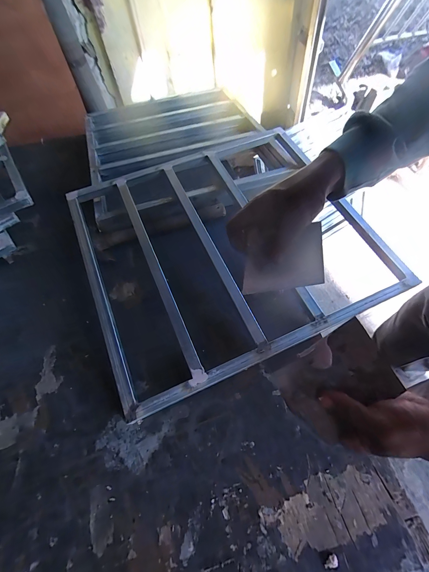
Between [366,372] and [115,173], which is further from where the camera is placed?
[115,173]

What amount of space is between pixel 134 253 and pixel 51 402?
32.3 cm

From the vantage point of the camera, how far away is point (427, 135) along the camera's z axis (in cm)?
30.2

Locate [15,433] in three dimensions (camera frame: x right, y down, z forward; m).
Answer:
(-0.300, 0.222, 0.391)

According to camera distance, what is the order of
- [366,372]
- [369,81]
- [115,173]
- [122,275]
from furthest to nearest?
[369,81], [115,173], [122,275], [366,372]

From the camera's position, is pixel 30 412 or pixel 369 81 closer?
pixel 30 412

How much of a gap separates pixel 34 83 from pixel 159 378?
3.821ft

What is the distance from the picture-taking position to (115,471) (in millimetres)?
358

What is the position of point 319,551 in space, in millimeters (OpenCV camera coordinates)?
(124, 312, 303)

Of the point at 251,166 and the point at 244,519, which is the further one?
the point at 251,166

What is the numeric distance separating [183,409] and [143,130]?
787mm

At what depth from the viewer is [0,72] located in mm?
890

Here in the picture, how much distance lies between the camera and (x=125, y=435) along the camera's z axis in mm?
383

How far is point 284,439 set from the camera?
1.214 ft

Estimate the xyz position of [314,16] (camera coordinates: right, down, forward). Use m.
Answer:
(0.387, -1.050, 1.013)

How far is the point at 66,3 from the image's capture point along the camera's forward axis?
93.5 centimetres

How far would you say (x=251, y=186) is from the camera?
633 mm

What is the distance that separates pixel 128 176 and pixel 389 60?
7.088ft

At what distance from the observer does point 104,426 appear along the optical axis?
0.39 metres

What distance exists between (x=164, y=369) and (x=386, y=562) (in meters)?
0.36

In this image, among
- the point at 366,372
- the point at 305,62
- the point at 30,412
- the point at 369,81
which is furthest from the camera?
the point at 369,81

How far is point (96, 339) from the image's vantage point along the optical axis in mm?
475

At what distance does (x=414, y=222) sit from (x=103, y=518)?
2.42 meters
